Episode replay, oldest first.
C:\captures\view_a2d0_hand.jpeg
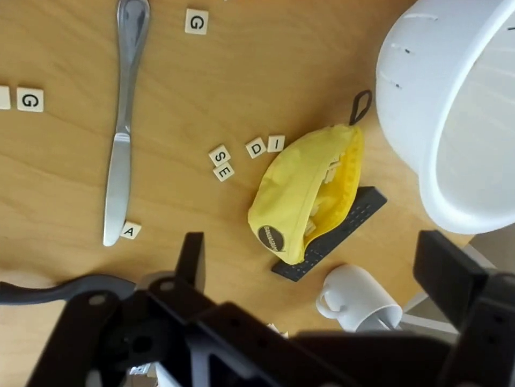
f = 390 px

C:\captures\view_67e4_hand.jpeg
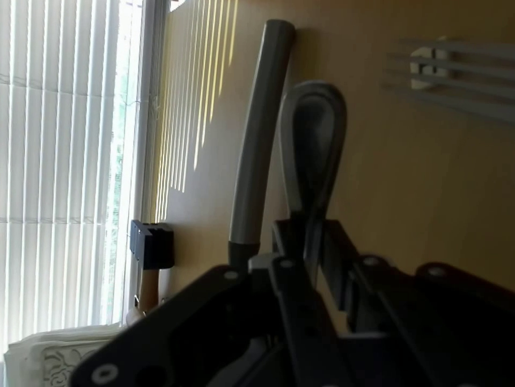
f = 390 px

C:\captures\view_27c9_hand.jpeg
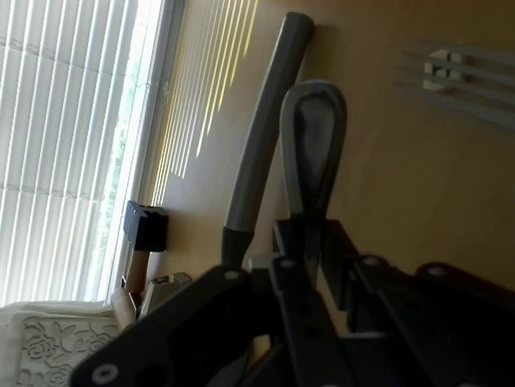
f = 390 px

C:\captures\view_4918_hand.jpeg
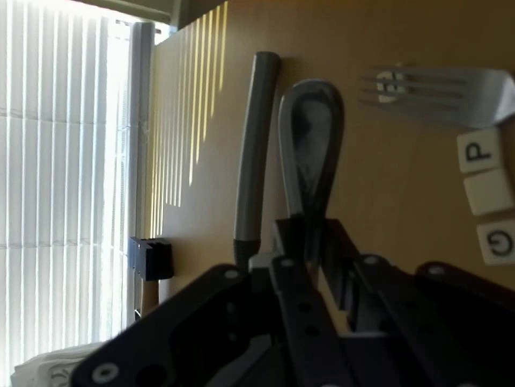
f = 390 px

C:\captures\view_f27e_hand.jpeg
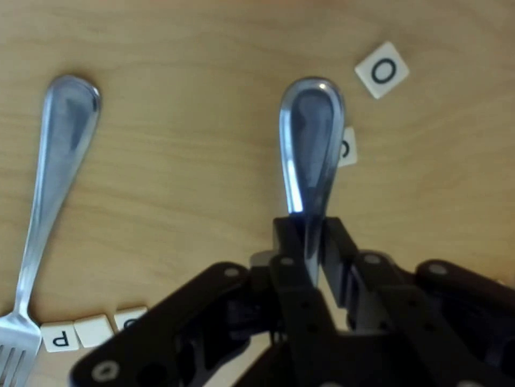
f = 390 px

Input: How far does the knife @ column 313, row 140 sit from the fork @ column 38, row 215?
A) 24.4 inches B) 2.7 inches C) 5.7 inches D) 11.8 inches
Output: C
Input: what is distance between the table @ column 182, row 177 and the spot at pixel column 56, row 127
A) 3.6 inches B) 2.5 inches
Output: B
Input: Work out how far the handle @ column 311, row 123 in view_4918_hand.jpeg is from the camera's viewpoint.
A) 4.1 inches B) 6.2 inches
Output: B
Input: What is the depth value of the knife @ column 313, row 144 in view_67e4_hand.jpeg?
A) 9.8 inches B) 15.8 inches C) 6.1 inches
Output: C
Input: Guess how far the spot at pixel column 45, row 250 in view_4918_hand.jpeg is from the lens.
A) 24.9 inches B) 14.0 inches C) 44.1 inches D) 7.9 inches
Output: A
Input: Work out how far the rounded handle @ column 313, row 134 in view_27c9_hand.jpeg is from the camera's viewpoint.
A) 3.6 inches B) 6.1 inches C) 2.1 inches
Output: B
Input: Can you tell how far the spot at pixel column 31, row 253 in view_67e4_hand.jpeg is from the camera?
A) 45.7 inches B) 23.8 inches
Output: B
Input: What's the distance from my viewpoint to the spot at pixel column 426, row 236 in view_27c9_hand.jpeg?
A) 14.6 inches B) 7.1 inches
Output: B
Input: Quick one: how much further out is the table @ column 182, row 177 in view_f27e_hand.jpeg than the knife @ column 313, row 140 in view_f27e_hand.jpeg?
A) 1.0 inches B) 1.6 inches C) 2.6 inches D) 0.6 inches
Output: B
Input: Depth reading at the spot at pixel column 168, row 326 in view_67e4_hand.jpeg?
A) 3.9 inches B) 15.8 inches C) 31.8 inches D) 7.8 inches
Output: A
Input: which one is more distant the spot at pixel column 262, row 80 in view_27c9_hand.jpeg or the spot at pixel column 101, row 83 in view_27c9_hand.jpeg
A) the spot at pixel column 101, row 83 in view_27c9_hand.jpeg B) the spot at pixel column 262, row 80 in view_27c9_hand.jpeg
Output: A
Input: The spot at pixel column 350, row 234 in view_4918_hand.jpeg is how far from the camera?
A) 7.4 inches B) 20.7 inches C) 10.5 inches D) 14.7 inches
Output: C
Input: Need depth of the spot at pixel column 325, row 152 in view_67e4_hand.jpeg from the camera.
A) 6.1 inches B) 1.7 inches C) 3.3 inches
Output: A
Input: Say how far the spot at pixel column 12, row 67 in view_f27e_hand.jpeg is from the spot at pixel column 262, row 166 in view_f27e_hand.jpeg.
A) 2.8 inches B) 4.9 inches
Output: B
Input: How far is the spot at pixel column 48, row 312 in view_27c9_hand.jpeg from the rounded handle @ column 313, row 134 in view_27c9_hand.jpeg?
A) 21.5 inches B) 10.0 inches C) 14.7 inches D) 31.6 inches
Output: A
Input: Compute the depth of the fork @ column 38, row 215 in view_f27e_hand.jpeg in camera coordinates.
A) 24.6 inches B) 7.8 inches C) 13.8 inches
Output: B
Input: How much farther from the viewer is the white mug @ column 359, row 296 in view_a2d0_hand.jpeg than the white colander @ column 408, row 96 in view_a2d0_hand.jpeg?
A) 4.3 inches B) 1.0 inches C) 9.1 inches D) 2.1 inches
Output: C
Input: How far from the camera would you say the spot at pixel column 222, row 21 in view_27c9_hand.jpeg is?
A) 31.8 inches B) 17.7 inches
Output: B
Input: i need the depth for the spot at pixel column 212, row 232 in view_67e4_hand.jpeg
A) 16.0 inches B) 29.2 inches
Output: A
